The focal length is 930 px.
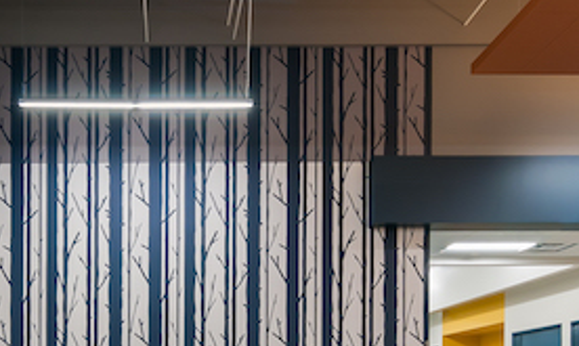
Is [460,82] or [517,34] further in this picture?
[460,82]

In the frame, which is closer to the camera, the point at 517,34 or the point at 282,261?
the point at 517,34

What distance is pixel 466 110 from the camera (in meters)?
9.18

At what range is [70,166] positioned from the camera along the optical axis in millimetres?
9030

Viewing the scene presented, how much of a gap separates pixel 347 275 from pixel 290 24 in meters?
2.51

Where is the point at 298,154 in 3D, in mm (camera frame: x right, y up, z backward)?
(92, 178, -9101)

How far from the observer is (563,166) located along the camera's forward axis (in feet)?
29.2

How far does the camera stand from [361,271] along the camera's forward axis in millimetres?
8931

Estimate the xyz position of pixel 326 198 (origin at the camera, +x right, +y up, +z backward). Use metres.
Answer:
(0.36, -0.25, -9.03)

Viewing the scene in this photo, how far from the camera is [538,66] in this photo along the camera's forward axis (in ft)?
25.0

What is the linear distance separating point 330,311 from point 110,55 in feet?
10.7

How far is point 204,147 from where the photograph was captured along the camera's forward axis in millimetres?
9092

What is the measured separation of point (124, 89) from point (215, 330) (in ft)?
8.18

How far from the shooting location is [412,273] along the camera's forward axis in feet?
29.3

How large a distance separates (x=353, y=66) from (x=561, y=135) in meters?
2.13

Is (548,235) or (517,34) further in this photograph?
(548,235)

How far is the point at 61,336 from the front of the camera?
28.7 feet

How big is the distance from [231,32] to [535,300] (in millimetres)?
6868

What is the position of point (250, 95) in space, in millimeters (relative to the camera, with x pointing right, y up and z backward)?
(-377, 748, -9164)

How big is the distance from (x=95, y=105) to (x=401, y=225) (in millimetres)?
3138

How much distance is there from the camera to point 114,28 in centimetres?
916
